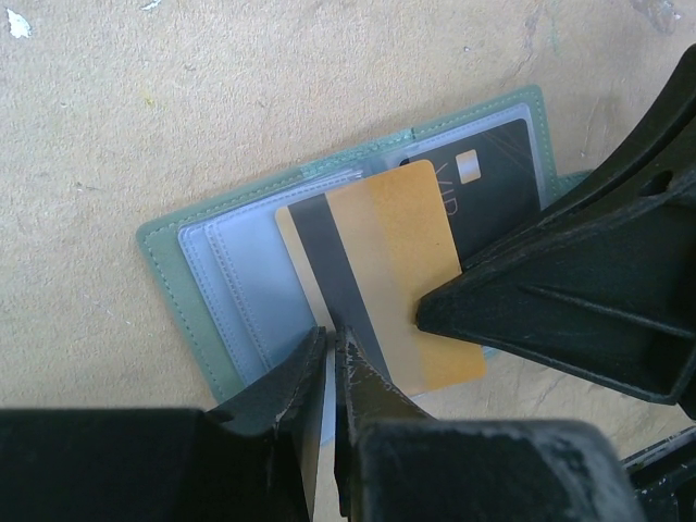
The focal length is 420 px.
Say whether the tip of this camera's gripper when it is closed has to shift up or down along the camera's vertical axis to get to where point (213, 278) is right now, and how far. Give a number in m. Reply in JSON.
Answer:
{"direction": "up", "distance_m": 0.020}

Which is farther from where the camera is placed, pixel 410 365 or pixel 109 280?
pixel 410 365

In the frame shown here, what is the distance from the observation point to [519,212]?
6.94 inches

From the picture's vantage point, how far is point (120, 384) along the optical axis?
14.0 cm

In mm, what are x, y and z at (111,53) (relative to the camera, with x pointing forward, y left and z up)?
(127, 74, 64)

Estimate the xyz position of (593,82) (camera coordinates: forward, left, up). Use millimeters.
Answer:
(201, -115, 88)

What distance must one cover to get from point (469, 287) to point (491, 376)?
7.8 centimetres

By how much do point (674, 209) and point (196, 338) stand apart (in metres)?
0.150

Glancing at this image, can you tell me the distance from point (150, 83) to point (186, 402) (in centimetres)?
10.7

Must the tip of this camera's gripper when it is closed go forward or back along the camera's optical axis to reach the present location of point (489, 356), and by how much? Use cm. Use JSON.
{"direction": "forward", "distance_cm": 5.0}

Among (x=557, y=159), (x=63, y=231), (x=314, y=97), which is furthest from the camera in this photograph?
(x=557, y=159)

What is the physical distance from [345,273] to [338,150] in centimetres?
4.6

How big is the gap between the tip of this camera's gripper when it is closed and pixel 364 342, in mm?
17

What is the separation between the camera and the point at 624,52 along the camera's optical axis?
0.677 feet

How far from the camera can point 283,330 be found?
148mm

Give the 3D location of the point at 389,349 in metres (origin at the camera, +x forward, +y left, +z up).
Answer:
(0.163, -0.014, -0.033)

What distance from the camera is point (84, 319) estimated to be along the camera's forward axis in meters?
0.133

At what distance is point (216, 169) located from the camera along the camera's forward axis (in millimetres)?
143

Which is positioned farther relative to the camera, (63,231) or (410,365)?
(410,365)

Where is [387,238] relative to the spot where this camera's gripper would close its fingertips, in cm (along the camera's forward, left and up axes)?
(0.6, -2.1, 3.4)

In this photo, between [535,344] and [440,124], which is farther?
[440,124]

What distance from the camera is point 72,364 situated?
13.4 centimetres

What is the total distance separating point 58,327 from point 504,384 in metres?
0.184

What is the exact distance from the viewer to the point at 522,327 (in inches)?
5.55

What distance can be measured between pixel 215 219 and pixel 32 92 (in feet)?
0.203

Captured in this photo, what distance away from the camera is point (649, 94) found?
0.709ft

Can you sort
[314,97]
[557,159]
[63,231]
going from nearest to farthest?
[63,231] → [314,97] → [557,159]
